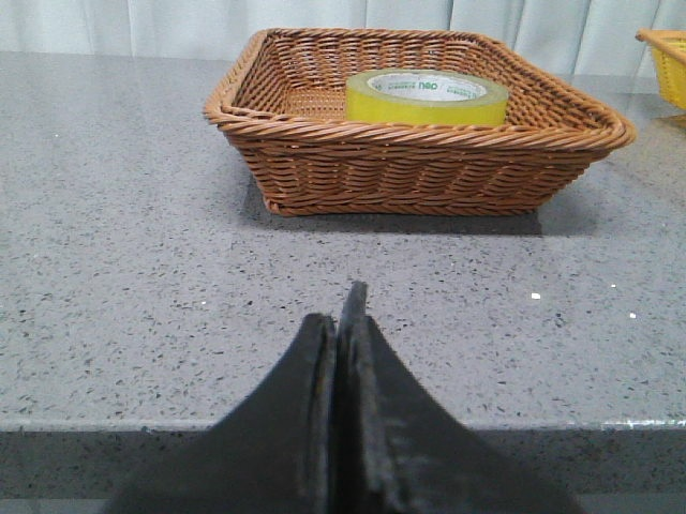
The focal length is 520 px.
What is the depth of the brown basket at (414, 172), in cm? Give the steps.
Physical span ≈ 23.3 cm
Edges: (209, 122), (630, 122)
Apparent span = 630 − 209 = 421 px
Distance from the camera = focal length × physical span / apparent span = 520 × 23.3 / 421 = 28.8 cm
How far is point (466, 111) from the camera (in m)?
0.32
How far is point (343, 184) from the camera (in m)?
0.30
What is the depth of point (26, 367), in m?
0.20
